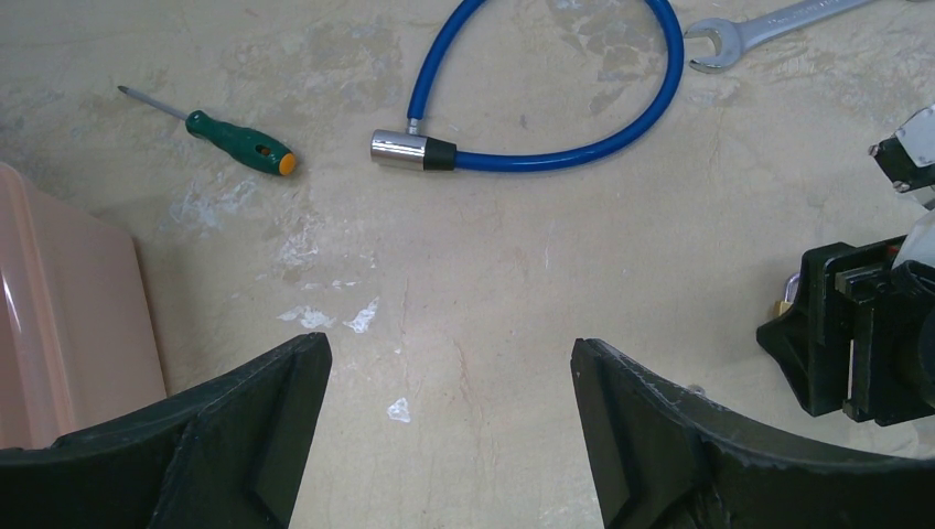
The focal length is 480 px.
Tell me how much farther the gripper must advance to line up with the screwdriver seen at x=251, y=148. ~21 centimeters
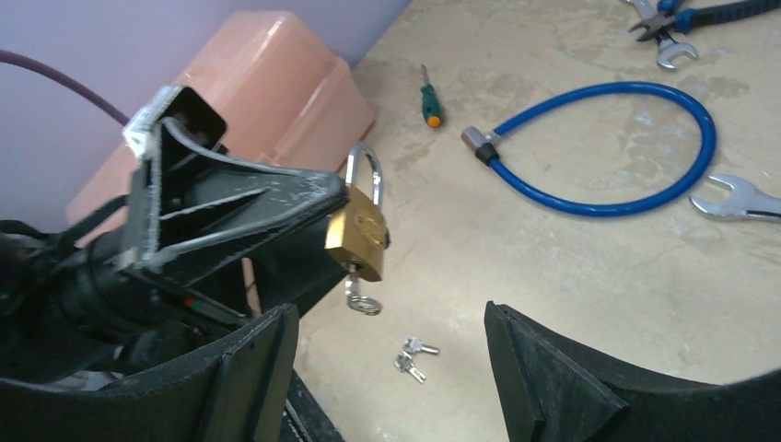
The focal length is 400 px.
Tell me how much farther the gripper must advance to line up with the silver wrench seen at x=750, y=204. ~15 centimeters
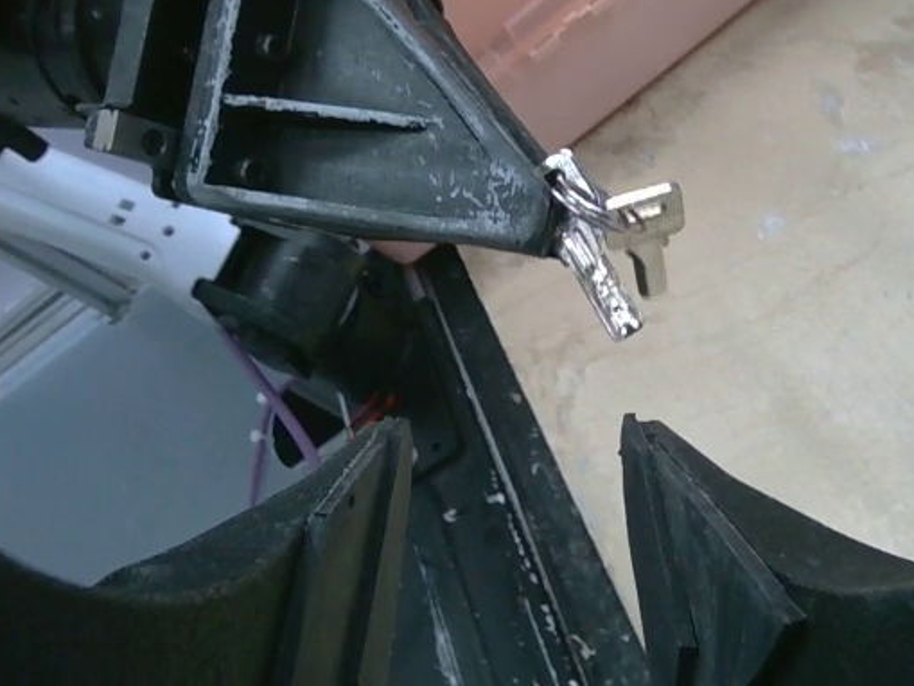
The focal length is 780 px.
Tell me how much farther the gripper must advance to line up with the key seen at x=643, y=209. ~4 centimeters
